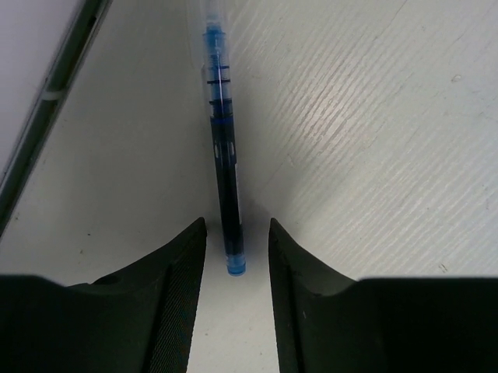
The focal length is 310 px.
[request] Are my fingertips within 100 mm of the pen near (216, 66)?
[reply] yes
